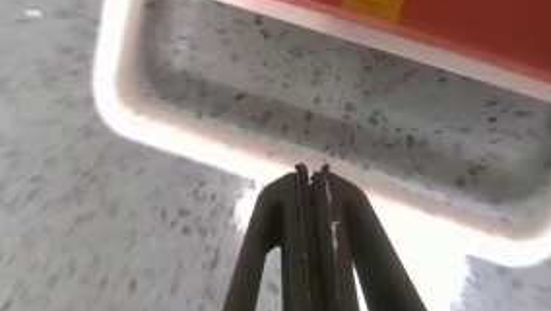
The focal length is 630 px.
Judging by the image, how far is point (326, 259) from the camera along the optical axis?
0.096 metres

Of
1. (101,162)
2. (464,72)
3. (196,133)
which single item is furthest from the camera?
(101,162)

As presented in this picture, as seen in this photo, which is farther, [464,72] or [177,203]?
[177,203]

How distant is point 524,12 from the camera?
0.641 ft

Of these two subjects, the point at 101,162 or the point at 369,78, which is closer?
the point at 369,78

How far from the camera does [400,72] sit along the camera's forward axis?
0.212 m

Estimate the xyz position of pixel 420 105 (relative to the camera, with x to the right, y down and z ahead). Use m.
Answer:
(0.048, -0.016, 0.212)

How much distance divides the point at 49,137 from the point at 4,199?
35mm

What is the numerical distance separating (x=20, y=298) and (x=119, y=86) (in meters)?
0.107

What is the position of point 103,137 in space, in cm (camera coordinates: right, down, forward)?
(-6.4, -0.7, 23.7)

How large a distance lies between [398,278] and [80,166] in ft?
0.569

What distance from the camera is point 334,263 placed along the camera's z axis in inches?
3.76

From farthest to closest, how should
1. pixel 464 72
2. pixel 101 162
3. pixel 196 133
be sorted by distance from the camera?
1. pixel 101 162
2. pixel 196 133
3. pixel 464 72

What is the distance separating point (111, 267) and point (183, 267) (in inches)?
1.20

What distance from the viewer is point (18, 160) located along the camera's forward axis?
0.807 ft

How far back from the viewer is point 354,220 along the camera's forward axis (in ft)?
0.360

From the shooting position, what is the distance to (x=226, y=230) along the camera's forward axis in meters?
0.234

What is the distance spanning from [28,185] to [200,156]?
0.080 m

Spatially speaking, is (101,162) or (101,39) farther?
(101,162)

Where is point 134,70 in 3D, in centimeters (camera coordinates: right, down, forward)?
(-5.0, -2.9, 22.5)

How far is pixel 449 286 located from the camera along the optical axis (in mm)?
221

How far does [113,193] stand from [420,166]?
11.4 centimetres

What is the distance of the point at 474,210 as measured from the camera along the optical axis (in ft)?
0.703
